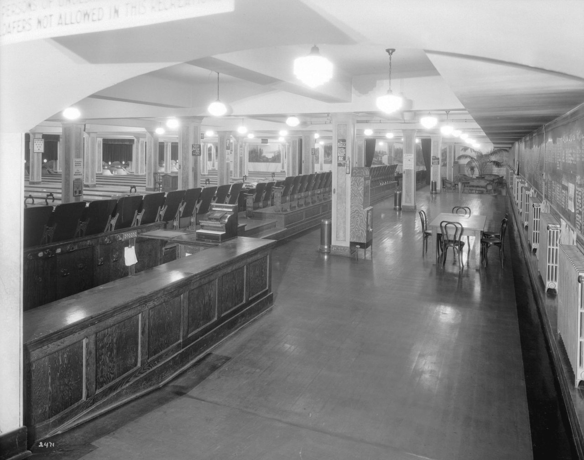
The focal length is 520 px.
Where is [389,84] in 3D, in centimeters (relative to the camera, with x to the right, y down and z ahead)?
(157, -235, 838)

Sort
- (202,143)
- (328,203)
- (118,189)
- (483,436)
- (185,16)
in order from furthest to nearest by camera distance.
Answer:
(202,143) > (118,189) > (328,203) > (483,436) > (185,16)

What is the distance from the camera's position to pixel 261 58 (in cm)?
615

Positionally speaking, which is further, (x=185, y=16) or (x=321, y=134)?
(x=321, y=134)

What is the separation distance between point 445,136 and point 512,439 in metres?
19.2

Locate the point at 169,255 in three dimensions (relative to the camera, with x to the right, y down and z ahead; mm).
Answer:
(-1569, 323, 6668)

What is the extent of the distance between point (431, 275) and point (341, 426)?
4.86m

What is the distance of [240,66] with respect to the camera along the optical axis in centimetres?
591

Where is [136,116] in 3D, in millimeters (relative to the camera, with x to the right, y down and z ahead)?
(-3325, -2431, 11102)

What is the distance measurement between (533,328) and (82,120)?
11.3 m

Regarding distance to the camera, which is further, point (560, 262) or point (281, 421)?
point (560, 262)

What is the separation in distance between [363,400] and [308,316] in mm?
2068

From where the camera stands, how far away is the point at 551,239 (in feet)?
17.6

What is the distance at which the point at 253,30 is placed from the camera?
10.4ft

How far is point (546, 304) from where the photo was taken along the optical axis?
543cm

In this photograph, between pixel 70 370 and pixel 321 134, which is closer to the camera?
pixel 70 370

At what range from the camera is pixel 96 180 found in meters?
25.9

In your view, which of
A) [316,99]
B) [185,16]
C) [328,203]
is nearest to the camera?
[185,16]

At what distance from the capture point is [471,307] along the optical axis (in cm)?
635

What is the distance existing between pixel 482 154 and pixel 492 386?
2639 cm

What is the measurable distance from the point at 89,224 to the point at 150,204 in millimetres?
1541

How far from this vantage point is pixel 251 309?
5.71 metres

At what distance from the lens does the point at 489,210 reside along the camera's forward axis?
16.5m
